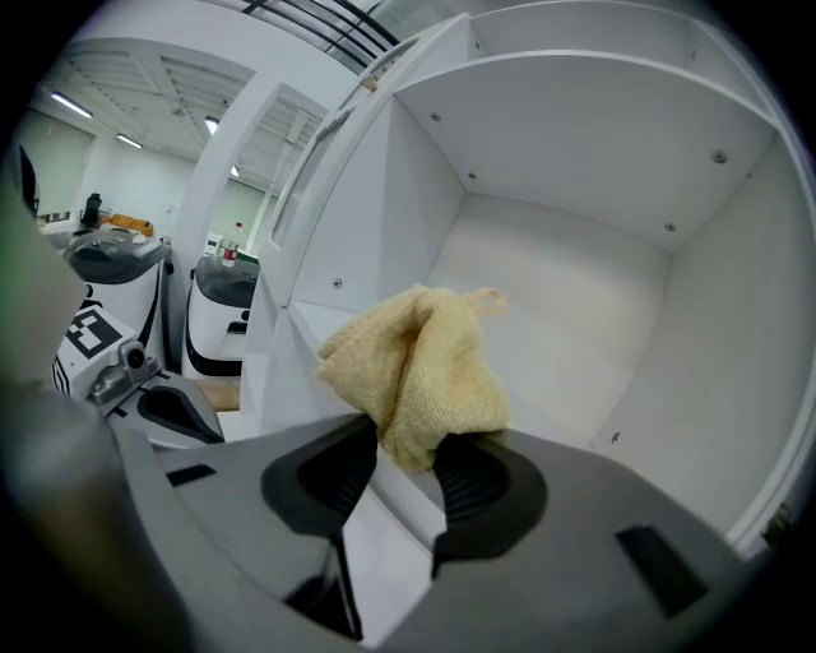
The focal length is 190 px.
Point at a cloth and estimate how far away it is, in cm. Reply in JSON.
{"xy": [418, 371], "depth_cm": 7.8}
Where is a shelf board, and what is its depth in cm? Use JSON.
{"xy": [561, 427], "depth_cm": 21.5}
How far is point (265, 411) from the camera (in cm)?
24.5
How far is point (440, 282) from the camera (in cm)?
36.5
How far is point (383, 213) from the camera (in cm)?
24.7
